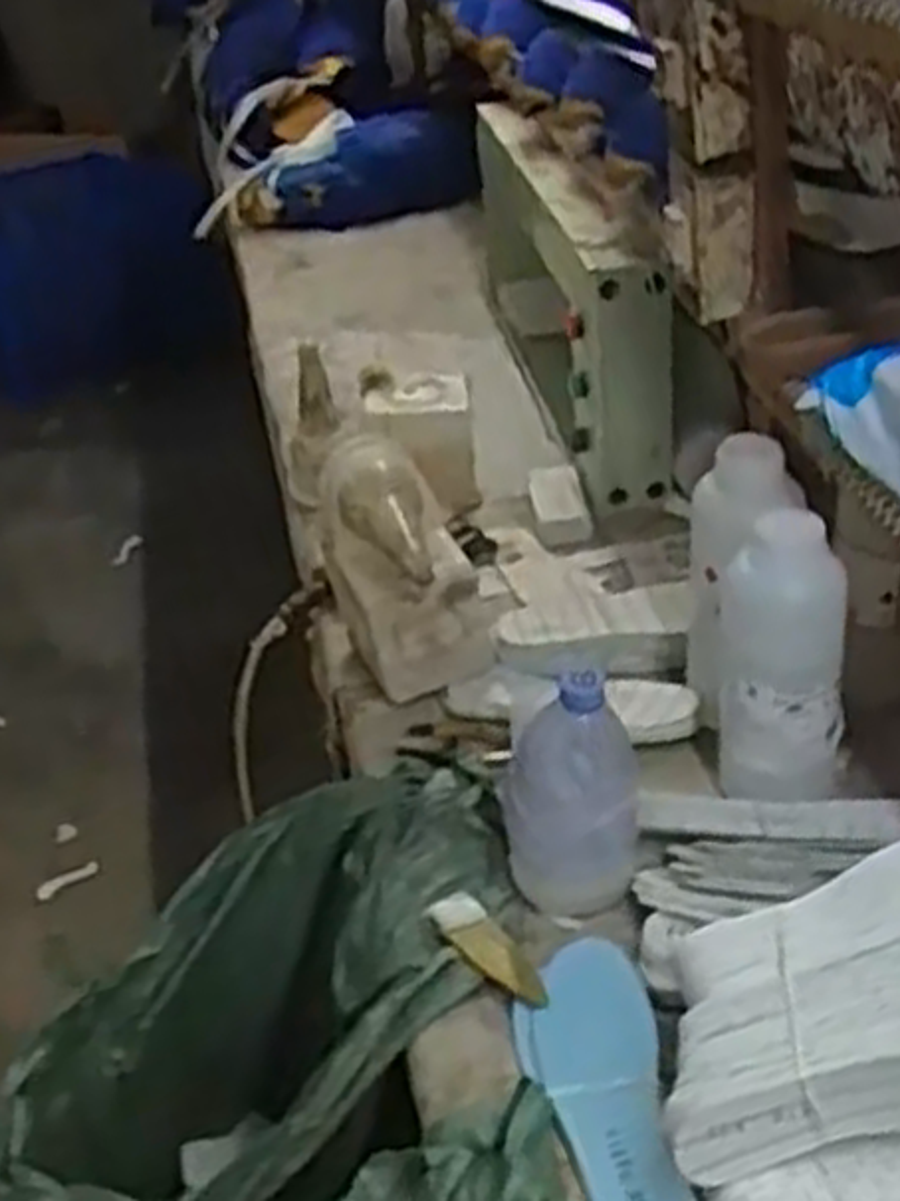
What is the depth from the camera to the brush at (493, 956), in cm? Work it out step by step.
Opposite edges: (443, 898), (542, 1006)
Real span across the line of sight ≈ 10.2 cm
Apparent span = sqrt((542 - 443)^2 + (1006 - 898)^2) = 147 px
Focal length ≈ 1460 px
Depth = focal length * real span / apparent span = 1460 * 10.2 / 147 = 101.3 cm
